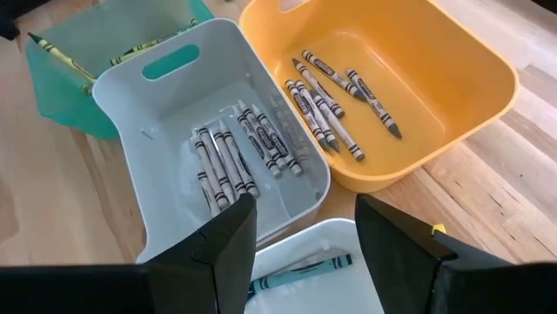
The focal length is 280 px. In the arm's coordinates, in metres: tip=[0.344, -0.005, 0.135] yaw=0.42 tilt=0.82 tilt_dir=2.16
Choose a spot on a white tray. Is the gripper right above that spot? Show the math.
White tray: pixel (300, 249)
Spot straight below the gripper: (325, 243)
Gap right in the image ≈ -0.018 m
Gap up in the image ≈ -0.003 m
Image right, in the arm's axes = (cos(yaw), sin(yaw)) = (cos(0.42), sin(0.42)) = (0.913, 0.408)
Image up, in the arm's axes = (-sin(yaw), cos(yaw)) = (-0.408, 0.913)
Move = gap right · image right + gap up · image up = -0.018 · (0.913, 0.408) + (-0.003) · (-0.408, 0.913) = (-0.015, -0.010) m
Goal = tip + move = (0.344, -0.005) + (-0.015, -0.010) = (0.329, -0.015) m
Distance to move = √((-0.015)² + (-0.010)²) = 0.018 m
Lined up (within 0.02 m)? 0.018 < 0.02, so yes
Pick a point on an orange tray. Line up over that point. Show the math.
Orange tray: pixel (487, 97)
Spot straight below the gripper: (325, 243)
Gap right in the image ≈ 0.126 m
Gap up in the image ≈ 0.099 m
Image right, in the arm's axes = (cos(yaw), sin(yaw)) = (cos(0.42), sin(0.42)) = (0.913, 0.408)
Image up, in the arm's axes = (-sin(yaw), cos(yaw)) = (-0.408, 0.913)
Move = gap right · image right + gap up · image up = 0.126 · (0.913, 0.408) + 0.099 · (-0.408, 0.913) = (0.075, 0.142) m
Goal = tip + move = (0.344, -0.005) + (0.075, 0.142) = (0.419, 0.137) m
Distance to move = √(0.075² + 0.142²) = 0.161 m
Already lined up (within 0.02 m)? 0.161 ≥ 0.02, so no
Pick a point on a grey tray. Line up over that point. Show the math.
Grey tray: pixel (123, 105)
Spot straight below the gripper: (325, 243)
Gap right in the image ≈ -0.179 m
Gap up in the image ≈ 0.125 m
Image right, in the arm's axes = (cos(yaw), sin(yaw)) = (cos(0.42), sin(0.42)) = (0.913, 0.408)
Image up, in the arm's axes = (-sin(yaw), cos(yaw)) = (-0.408, 0.913)
Move = gap right · image right + gap up · image up = -0.179 · (0.913, 0.408) + 0.125 · (-0.408, 0.913) = (-0.214, 0.041) m
Goal = tip + move = (0.344, -0.005) + (-0.214, 0.041) = (0.130, 0.036) m
Distance to move = √((-0.214)² + 0.041²) = 0.218 m
Already lined up (within 0.02 m)? 0.218 ≥ 0.02, so no
